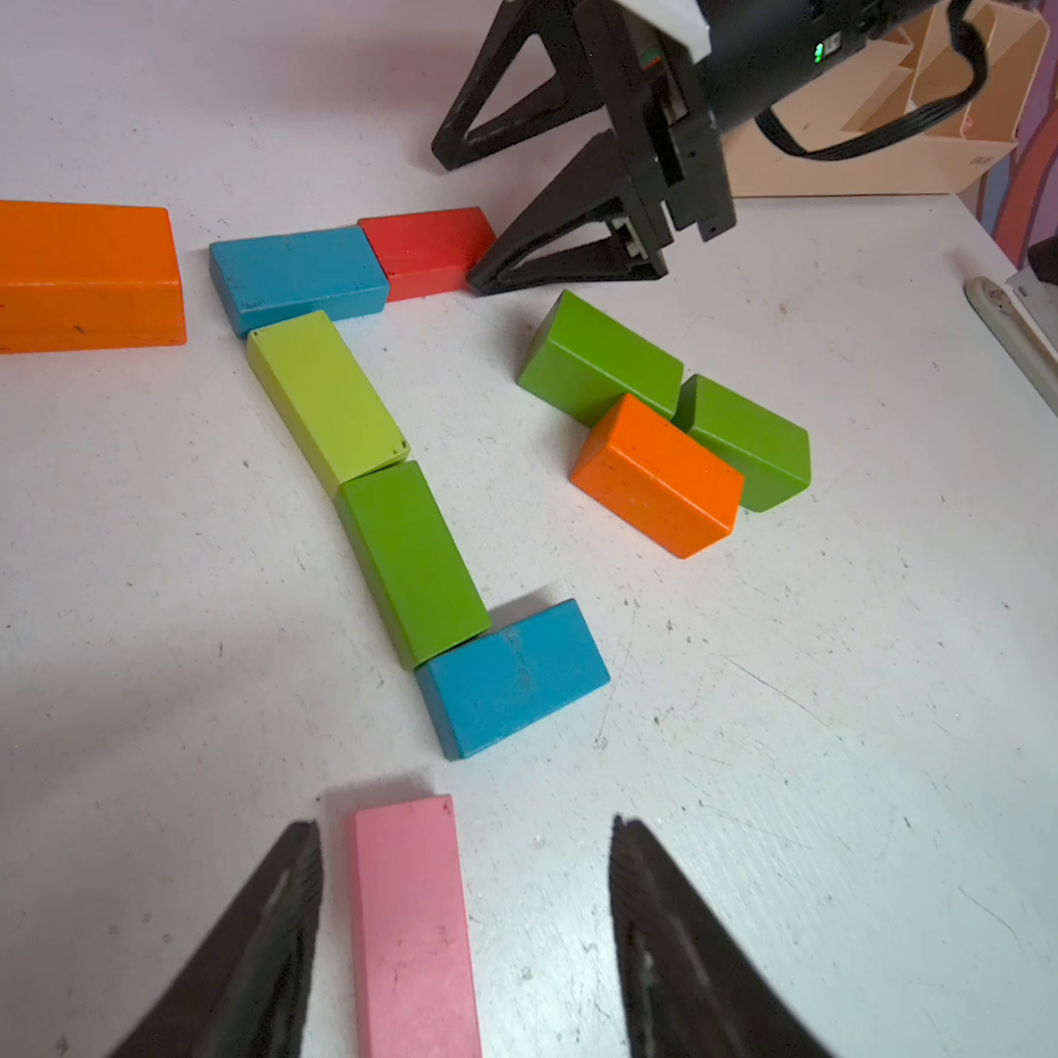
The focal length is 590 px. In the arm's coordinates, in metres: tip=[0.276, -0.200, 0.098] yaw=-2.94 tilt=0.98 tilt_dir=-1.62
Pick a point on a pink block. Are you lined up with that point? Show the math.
Pink block: at (408, 924)
Going straight down, the gripper lands at: (365, 848)
Error right in the picture ≈ 0.013 m
Error up in the picture ≈ -0.016 m
Picture right, in the arm's axes = (cos(yaw), sin(yaw)) = (cos(-2.94), sin(-2.94)) = (-0.980, -0.200)
Picture up, in the arm's axes = (-sin(yaw), cos(yaw)) = (0.200, -0.980)
Move = error right × picture right + error up × picture up = 0.013 × (-0.980, -0.200) + (-0.016) × (0.200, -0.980) = (-0.016, 0.013) m
Goal = tip + move = (0.276, -0.200) + (-0.016, 0.013) = (0.260, -0.187) m
Length of the move = √((-0.016)² + 0.013²) = 0.021 m
Lined up (within 0.02 m)? 0.021 ≥ 0.02, so no
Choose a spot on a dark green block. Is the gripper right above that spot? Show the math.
Dark green block: at (413, 558)
Going straight down, the gripper lands at: (365, 848)
Error right in the picture ≈ 0.009 m
Error up in the picture ≈ 0.079 m
Picture right, in the arm's axes = (cos(yaw), sin(yaw)) = (cos(-2.94), sin(-2.94)) = (-0.980, -0.200)
Picture up, in the arm's axes = (-sin(yaw), cos(yaw)) = (0.200, -0.980)
Move = error right × picture right + error up × picture up = 0.009 × (-0.980, -0.200) + 0.079 × (0.200, -0.980) = (0.007, -0.079) m
Goal = tip + move = (0.276, -0.200) + (0.007, -0.079) = (0.283, -0.279) m
Length of the move = √(0.007² + (-0.079)²) = 0.079 m
Lined up (within 0.02 m)? 0.079 ≥ 0.02, so no
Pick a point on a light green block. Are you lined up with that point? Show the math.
Light green block: at (327, 398)
Going straight down, the gripper lands at: (365, 848)
Error right in the picture ≈ -0.024 m
Error up in the picture ≈ 0.128 m
Picture right, in the arm's axes = (cos(yaw), sin(yaw)) = (cos(-2.94), sin(-2.94)) = (-0.980, -0.200)
Picture up, in the arm's axes = (-sin(yaw), cos(yaw)) = (0.200, -0.980)
Move = error right × picture right + error up × picture up = -0.024 × (-0.980, -0.200) + 0.128 × (0.200, -0.980) = (0.049, -0.121) m
Goal = tip + move = (0.276, -0.200) + (0.049, -0.121) = (0.325, -0.321) m
Length of the move = √(0.049² + (-0.121)²) = 0.131 m
Lined up (within 0.02 m)? 0.131 ≥ 0.02, so no
